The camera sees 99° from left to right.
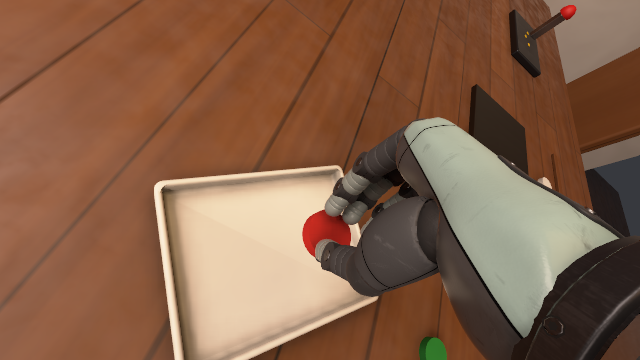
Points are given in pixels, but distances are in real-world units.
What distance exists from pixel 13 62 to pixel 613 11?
2525 millimetres

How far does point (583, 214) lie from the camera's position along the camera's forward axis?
2.70 inches

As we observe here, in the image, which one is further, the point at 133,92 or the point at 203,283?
the point at 133,92

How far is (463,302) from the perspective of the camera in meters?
0.075

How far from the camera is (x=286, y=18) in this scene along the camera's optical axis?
40.9cm

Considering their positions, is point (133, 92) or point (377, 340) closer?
point (133, 92)

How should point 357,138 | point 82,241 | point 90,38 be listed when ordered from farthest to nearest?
point 357,138, point 90,38, point 82,241

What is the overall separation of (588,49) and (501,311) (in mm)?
2547

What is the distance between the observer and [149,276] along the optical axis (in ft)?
0.746

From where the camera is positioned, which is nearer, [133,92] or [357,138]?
[133,92]

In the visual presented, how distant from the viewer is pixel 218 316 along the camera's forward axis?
0.776 ft

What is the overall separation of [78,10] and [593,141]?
1.486 meters

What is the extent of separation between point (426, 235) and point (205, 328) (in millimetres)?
217

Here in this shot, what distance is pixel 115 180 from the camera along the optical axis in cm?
23.8

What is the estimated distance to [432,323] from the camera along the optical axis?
35.4 centimetres

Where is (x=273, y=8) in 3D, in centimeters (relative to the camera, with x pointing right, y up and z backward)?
(-6.8, 25.1, -40.3)

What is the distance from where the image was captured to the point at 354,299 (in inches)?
11.92

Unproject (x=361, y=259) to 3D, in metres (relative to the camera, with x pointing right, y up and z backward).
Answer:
(0.017, -0.033, -0.116)

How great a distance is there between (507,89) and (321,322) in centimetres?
78.5

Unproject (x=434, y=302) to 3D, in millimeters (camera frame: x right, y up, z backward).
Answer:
(153, -164, -367)

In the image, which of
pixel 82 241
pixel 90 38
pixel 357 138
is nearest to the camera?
pixel 82 241

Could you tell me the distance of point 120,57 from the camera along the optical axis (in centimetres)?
27.4

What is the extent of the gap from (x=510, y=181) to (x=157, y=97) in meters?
0.308
